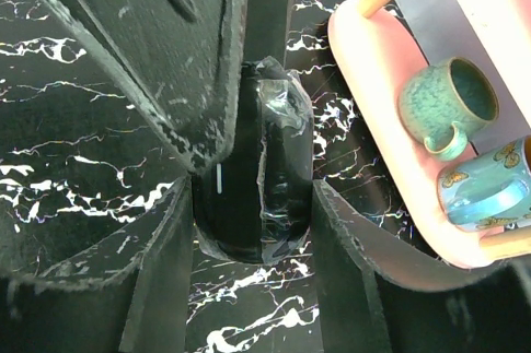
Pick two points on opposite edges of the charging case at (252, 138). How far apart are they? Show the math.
True size ≈ 6.3 cm
Endpoints: (250, 263), (254, 61)
Size in the image = sqrt((254 - 250)^2 + (263 - 61)^2) = 202 px
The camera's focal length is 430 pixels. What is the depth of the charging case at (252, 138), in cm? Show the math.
Distance = focal length * true size / size in the image = 430 * 6.3 / 202 = 13.4 cm
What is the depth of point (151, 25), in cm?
9.7
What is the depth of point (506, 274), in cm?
3.3
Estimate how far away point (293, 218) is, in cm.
10.3
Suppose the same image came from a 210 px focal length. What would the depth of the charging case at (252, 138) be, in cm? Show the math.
Distance = focal length * true size / size in the image = 210 * 6.3 / 202 = 6.5 cm
